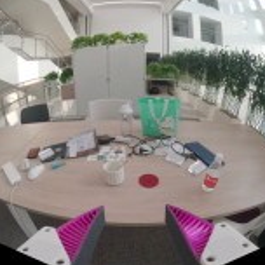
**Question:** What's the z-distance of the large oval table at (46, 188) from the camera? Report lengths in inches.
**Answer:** Around 22.4 inches.

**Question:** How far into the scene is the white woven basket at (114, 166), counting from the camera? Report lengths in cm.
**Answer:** Roughly 65.7 centimeters from the viewpoint.

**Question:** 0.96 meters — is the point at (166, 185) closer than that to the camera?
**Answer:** yep

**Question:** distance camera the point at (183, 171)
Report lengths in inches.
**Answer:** It's about 27.1 inches away.

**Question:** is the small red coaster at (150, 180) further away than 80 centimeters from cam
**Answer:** nope

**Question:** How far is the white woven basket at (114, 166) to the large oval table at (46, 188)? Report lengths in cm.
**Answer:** That's roughly 33.5 centimeters.

